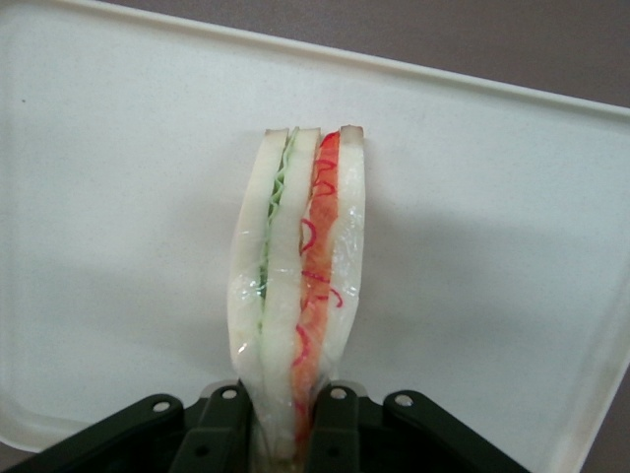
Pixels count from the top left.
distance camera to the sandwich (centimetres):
12
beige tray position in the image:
(118, 246)
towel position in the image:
not found
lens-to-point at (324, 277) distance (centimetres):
13
